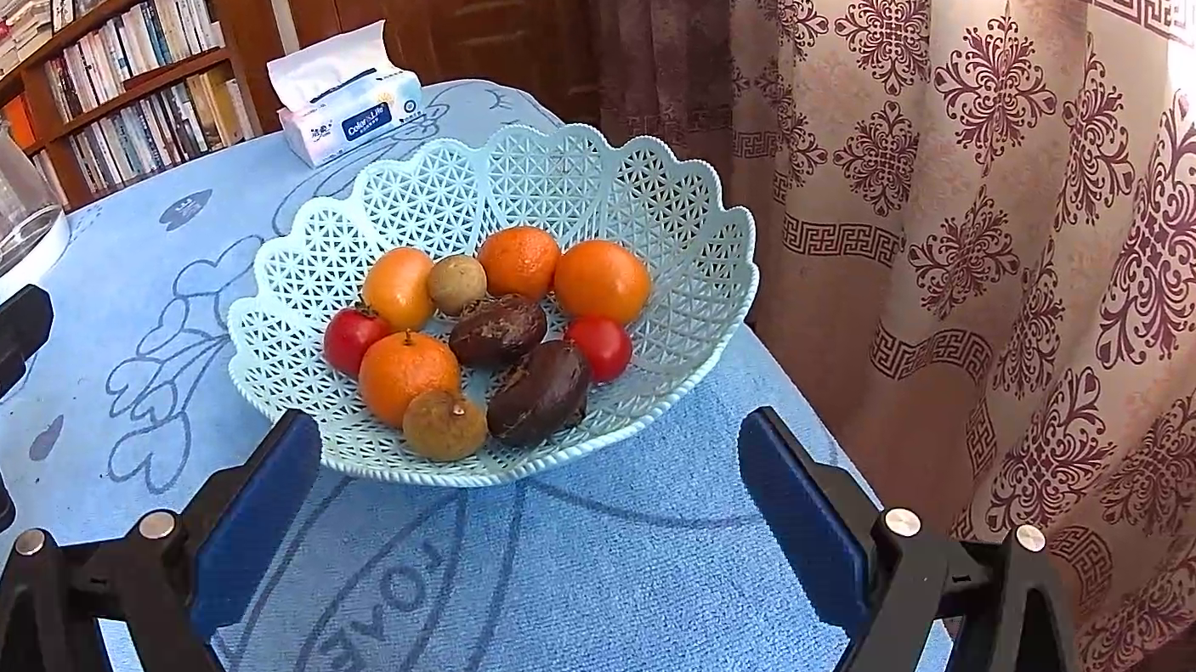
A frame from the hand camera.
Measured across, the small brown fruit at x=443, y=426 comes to 2.8 centimeters.
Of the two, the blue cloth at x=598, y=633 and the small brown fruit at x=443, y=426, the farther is the small brown fruit.
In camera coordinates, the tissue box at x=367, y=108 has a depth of 45.1 centimeters.
